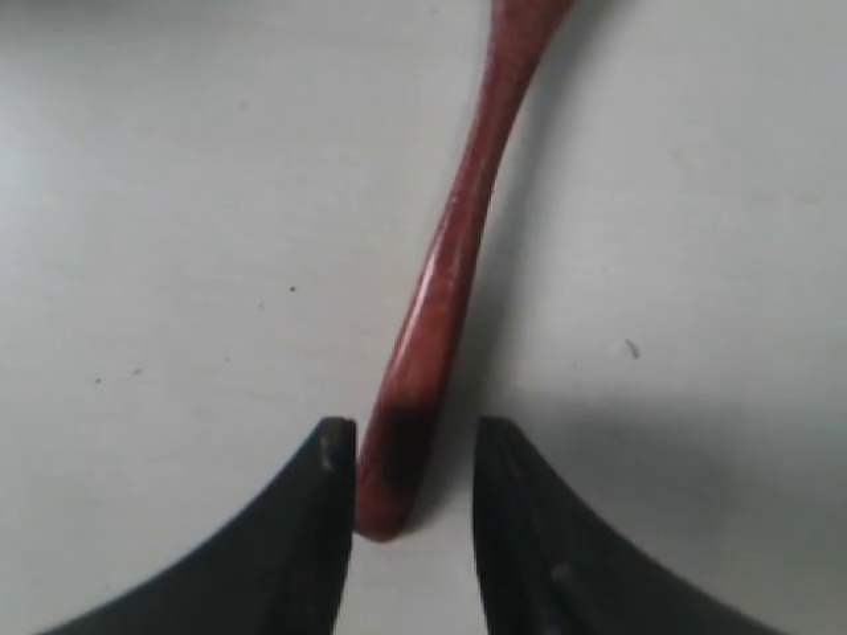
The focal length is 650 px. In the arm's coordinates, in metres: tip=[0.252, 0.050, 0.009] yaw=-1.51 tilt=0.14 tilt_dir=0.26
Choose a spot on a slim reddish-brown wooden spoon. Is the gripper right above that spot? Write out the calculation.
Slim reddish-brown wooden spoon: at (404, 420)
Going straight down, the gripper lands at: (420, 421)
Error right in the picture: about -0.003 m
Error up in the picture: about 0.000 m
Picture right, in the arm's axes = (cos(yaw), sin(yaw)) = (cos(-1.51), sin(-1.51)) = (0.061, -0.998)
Picture up, in the arm's axes = (-sin(yaw), cos(yaw)) = (0.998, 0.061)
Move = error right * picture right + error up * picture up = -0.003 * (0.061, -0.998) + 0.000 * (0.998, 0.061) = (0.000, 0.003) m
Goal = tip + move = (0.252, 0.050) + (0.000, 0.003) = (0.252, 0.053) m
Distance to move = sqrt(0.000^2 + 0.003^2) = 0.003 m
Lined up (within 0.02 m)? 0.003 < 0.02, so yes
